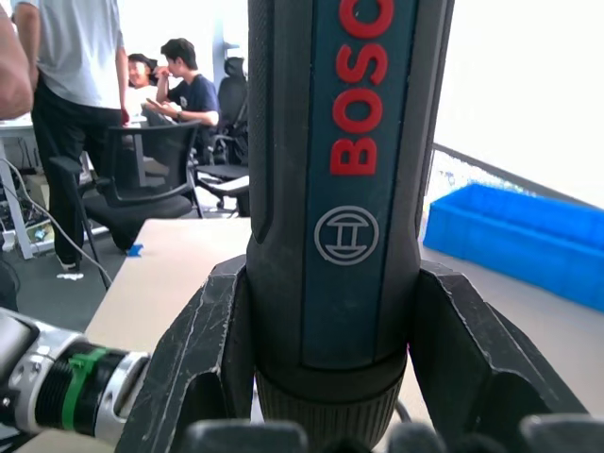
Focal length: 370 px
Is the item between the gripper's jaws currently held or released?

Held by the gripper

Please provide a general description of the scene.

A gripper holds a dark tool bearing red BOSCH lettering in the foreground, above a light-coloured table. A blue bin is on the right, and part of a robot arm with a green band is visible at the lower left. In the background, several people are gathered near black office chairs.

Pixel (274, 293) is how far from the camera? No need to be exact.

The distance between the lens and pixel (274, 293) is 3 inches.

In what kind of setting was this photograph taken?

The photograph was taken in an indoor office or laboratory workspace.

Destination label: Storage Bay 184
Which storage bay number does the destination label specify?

The destination label specifies Storage Bay 184.

